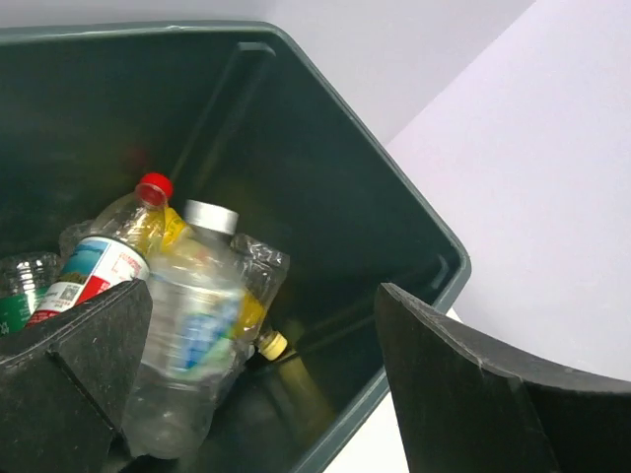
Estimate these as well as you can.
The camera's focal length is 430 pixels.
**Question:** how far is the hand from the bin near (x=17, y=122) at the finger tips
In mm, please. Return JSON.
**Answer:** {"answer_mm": 219}

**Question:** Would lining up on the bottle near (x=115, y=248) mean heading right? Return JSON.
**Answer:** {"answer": false}

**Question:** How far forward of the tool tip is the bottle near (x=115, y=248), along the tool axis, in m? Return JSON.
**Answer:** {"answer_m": 0.142}

